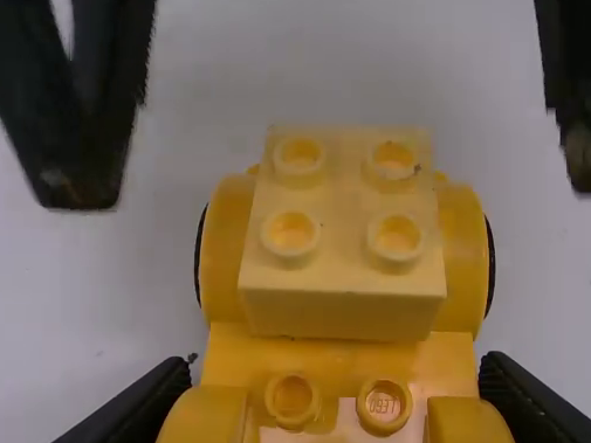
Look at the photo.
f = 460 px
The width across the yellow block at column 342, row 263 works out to 32 millimeters.
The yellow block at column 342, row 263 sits 74 millimeters from the camera.
